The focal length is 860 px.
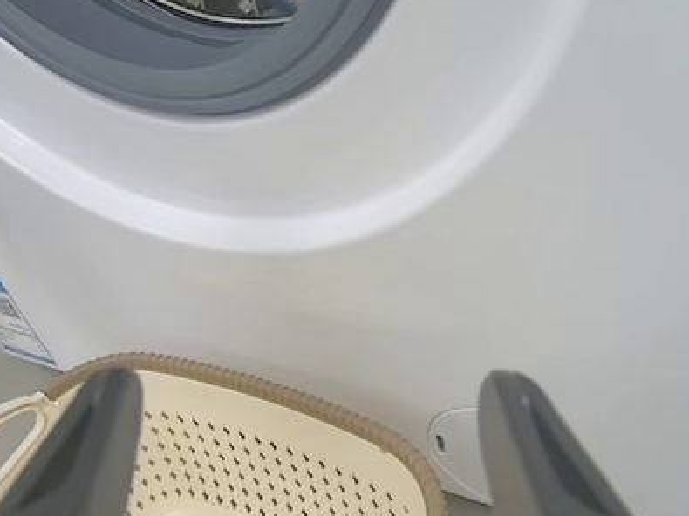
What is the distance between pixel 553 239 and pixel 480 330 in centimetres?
7.7

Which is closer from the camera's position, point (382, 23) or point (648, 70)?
point (648, 70)

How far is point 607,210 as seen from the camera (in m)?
0.345

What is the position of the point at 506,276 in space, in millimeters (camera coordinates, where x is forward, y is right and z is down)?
(393, 72, 8)

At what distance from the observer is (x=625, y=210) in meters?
0.341

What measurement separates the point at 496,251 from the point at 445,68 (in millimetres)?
85

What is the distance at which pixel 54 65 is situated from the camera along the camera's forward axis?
462 mm

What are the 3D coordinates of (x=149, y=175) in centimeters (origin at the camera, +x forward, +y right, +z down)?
(48.7, -11.2, -4.8)

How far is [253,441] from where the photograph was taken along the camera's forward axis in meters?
0.526

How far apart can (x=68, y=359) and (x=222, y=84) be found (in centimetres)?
33.5

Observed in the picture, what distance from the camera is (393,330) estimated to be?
456 mm

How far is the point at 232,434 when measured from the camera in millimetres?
533

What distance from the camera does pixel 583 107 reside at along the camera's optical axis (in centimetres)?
31.9

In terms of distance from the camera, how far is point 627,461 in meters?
0.440

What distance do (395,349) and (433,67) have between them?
6.66 inches

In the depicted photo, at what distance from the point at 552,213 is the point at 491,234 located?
0.105ft

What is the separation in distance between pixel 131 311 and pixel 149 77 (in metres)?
0.188

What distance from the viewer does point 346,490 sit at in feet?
1.639

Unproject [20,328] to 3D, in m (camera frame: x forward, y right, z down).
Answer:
(0.664, -0.257, 0.056)
